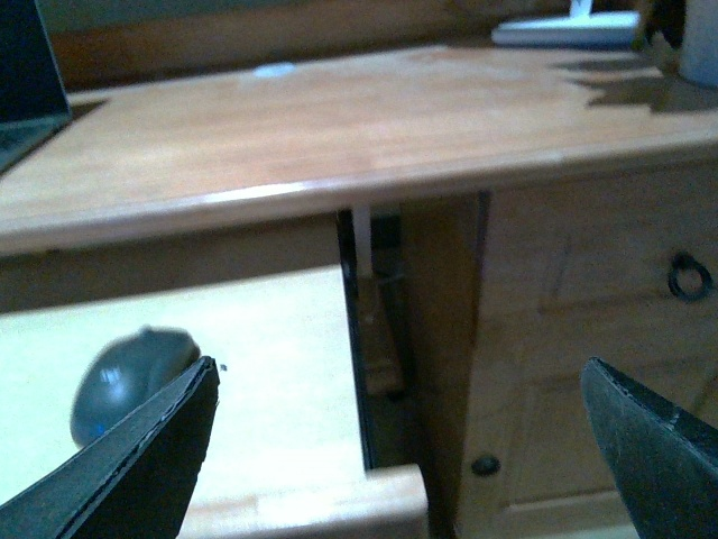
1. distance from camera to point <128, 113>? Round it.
approximately 58 centimeters
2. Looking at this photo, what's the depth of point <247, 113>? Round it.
approximately 52 centimeters
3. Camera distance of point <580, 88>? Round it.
approximately 47 centimeters
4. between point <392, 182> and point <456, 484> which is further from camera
point <456, 484>
